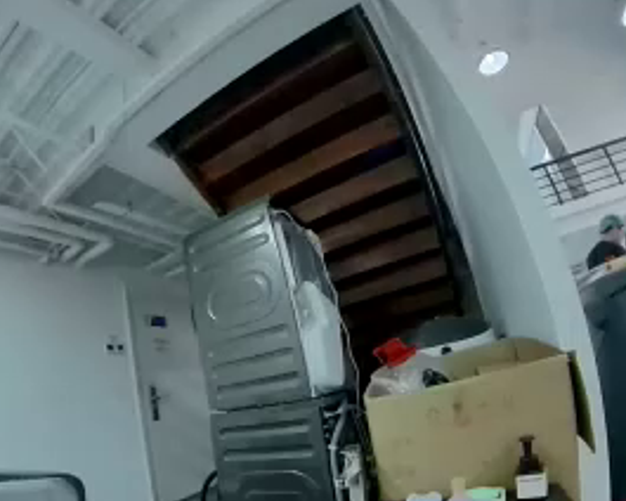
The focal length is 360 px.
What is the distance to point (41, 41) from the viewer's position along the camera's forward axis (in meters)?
1.29

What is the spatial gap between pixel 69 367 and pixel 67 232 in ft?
3.32

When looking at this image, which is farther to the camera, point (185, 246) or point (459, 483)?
point (185, 246)

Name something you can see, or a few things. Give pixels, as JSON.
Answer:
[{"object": "dark brown bottle", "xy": [532, 473]}]

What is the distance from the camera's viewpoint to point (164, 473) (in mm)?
2408

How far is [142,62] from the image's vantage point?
1.54m

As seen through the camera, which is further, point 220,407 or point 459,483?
point 220,407

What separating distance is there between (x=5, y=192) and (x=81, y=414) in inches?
69.29

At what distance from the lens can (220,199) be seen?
92.84 inches

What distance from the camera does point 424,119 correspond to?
2.46 m

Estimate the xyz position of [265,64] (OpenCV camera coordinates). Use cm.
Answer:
(-21.3, -103.7, 194.5)

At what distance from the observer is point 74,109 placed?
170.4 cm

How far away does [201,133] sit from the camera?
6.636 ft

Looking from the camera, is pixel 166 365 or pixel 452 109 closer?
pixel 452 109

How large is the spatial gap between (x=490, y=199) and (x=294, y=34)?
1108 mm

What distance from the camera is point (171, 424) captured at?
8.878 ft

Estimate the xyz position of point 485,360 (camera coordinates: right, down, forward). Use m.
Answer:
(0.678, 0.391, 1.353)

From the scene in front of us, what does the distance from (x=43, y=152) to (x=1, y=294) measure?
103.0 cm
